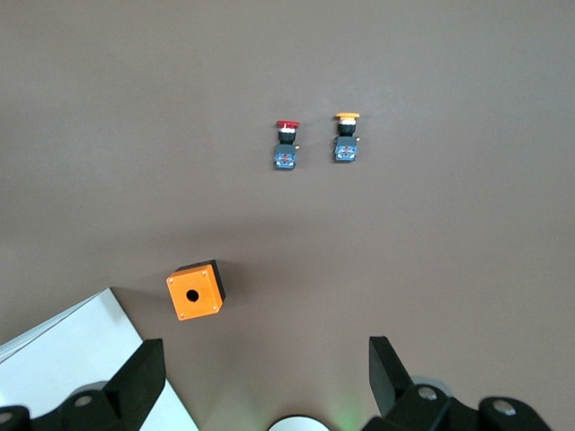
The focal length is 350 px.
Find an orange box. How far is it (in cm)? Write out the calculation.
Pixel: (194, 285)
Edges: (189, 265), (203, 315)
Size in the image = √((203 - 189)² + (315 - 265)²) = 52 px
Actual size ≈ 9.0 cm
Depth = focal length × actual size / size in the image = 350 × 9.0 / 52 = 60.6 cm
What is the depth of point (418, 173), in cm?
59.7
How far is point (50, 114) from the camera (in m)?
0.60
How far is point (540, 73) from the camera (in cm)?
56.2
